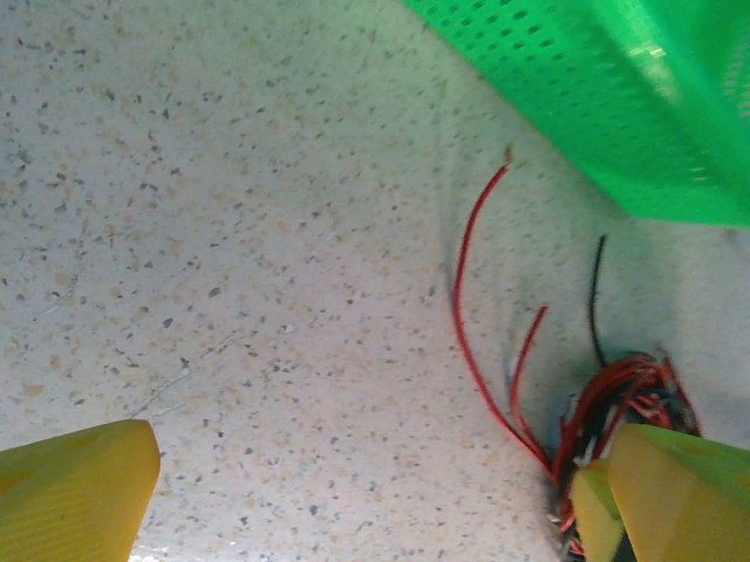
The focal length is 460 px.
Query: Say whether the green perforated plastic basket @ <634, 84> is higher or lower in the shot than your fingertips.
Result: The green perforated plastic basket @ <634, 84> is higher in the shot.
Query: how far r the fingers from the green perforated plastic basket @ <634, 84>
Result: I estimate 0.150 m.
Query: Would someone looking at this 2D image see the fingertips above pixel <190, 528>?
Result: Yes.
